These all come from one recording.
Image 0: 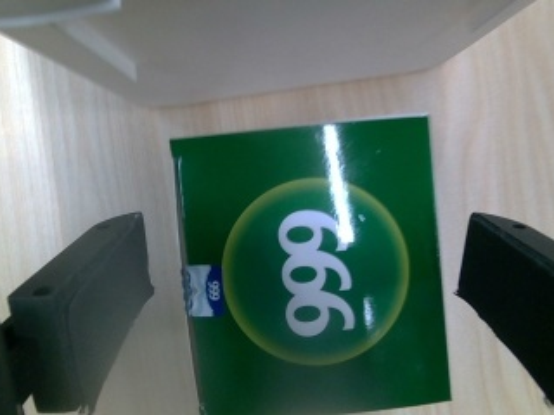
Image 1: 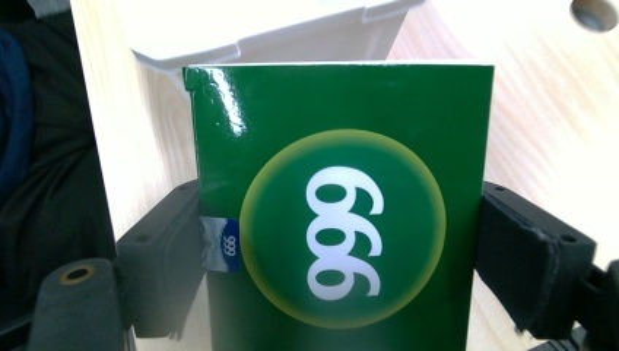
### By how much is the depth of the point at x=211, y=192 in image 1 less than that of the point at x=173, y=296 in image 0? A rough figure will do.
10 centimetres

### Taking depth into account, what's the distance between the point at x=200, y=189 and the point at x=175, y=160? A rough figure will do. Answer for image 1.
21 centimetres

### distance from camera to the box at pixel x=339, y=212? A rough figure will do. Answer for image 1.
8 centimetres

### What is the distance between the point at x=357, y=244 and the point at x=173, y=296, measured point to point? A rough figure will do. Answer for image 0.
11 centimetres

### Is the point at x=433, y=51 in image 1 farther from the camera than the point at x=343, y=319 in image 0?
yes

